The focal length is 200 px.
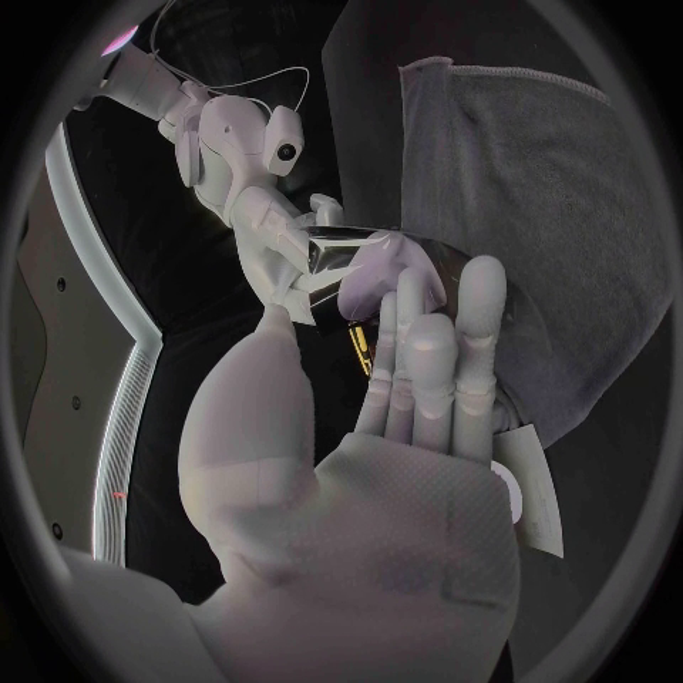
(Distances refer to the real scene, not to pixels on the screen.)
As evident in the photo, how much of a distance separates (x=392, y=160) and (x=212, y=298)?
4.441 ft

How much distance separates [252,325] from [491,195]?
3.940 feet

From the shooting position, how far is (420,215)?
8.66 inches

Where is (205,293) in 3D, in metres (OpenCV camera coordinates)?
(-0.961, -0.277, 1.119)

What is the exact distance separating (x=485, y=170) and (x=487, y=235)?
1.82 inches

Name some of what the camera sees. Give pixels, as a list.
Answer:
- packet (356, 265)

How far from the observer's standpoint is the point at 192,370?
1.011 metres

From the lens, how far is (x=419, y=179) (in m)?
0.193

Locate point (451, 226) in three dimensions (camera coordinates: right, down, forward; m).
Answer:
(0.114, -0.099, 0.172)

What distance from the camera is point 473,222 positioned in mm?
141

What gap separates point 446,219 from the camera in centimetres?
17.7

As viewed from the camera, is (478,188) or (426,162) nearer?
(478,188)

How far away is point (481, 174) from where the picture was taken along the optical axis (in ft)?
0.367

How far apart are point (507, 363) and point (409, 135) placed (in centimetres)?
23.3

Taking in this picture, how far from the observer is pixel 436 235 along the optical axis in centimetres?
20.5

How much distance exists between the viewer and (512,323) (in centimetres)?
13.1
